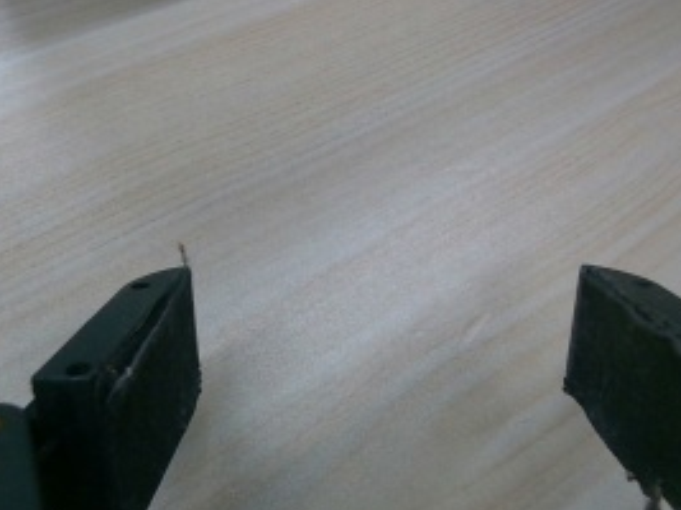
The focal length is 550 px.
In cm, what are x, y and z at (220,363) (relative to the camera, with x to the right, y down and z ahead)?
(-2.4, 2.1, 10.9)

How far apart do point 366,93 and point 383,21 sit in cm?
3.1

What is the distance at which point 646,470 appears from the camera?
0.251 ft

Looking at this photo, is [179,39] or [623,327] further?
[179,39]

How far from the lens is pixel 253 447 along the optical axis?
10.2 cm

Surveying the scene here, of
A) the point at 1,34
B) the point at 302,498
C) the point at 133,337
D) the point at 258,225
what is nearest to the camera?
the point at 133,337

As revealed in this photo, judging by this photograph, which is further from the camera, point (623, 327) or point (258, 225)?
point (258, 225)

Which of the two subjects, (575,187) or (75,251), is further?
(575,187)

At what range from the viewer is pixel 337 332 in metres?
0.115

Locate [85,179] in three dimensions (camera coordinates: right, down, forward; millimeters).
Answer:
(-59, -17, 127)

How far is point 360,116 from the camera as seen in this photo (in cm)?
14.7

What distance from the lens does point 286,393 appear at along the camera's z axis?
0.108 metres

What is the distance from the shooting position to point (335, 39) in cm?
16.0

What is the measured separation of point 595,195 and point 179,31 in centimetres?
12.1

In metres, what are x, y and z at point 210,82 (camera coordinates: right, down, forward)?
(-0.035, -0.046, 0.147)

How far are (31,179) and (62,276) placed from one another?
2.7cm

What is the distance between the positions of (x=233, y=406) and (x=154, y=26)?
11.0cm

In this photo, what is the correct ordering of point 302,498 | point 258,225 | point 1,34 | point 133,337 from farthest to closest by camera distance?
1. point 1,34
2. point 258,225
3. point 302,498
4. point 133,337

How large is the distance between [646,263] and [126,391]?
12.1 centimetres

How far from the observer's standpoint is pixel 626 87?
0.164 meters

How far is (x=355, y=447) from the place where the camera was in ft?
0.341

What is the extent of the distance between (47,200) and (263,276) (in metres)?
0.052

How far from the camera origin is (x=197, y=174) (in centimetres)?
13.2
